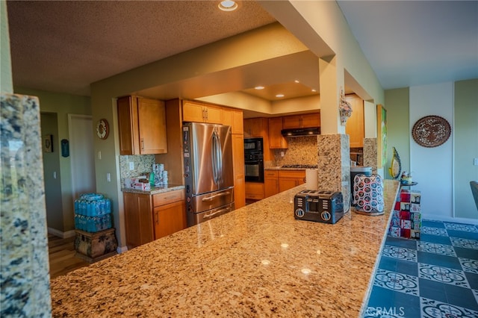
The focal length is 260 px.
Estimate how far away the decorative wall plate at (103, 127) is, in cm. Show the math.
Opposite edges: (102, 118), (102, 139)
Physical size ≈ 28.7 cm
Apparent size = 139 - 118 = 21 px
Distance from the camera = focal length · physical size / apparent size = 260 · 28.7 / 21 = 355.3 cm
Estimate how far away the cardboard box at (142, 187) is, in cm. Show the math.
Opposite edges: (132, 186), (150, 187)
Physical size ≈ 22.2 cm
Apparent size = √((150 - 132)² + (187 - 186)²) = 18 px
Distance from the camera = focal length · physical size / apparent size = 260 · 22.2 / 18 = 320.7 cm
